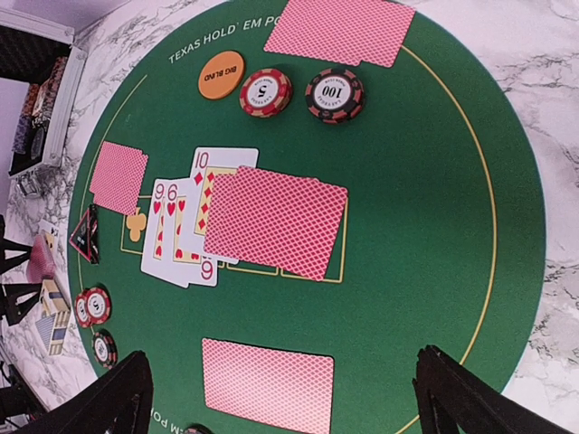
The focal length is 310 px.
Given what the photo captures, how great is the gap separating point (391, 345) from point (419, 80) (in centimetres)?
17.6

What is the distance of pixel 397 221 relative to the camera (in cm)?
18.3

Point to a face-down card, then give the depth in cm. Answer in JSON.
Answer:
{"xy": [269, 381], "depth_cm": 20.4}

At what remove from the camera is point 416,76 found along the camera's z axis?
0.187m

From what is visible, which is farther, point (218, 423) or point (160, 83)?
point (160, 83)

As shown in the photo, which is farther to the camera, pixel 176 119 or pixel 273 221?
pixel 176 119

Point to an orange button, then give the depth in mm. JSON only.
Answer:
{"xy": [222, 74], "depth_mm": 255}

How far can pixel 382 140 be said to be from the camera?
0.193 metres

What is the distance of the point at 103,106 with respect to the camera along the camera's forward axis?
1.150 ft

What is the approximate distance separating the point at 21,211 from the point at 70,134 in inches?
8.94

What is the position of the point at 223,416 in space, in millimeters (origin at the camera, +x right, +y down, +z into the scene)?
(-48, 165, 216)

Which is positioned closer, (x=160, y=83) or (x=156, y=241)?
(x=156, y=241)

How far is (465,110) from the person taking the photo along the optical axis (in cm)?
17.1

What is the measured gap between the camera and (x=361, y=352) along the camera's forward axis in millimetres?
181

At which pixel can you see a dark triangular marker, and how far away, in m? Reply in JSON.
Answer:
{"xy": [86, 233], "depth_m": 0.307}

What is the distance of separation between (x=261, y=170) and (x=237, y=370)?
15.3 cm

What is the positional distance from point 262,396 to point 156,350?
0.114 meters

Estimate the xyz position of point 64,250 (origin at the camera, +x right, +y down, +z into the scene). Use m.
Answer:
(-0.295, 0.049, 0.351)

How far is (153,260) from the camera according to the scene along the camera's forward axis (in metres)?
0.265

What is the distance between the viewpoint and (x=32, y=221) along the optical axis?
0.422 metres
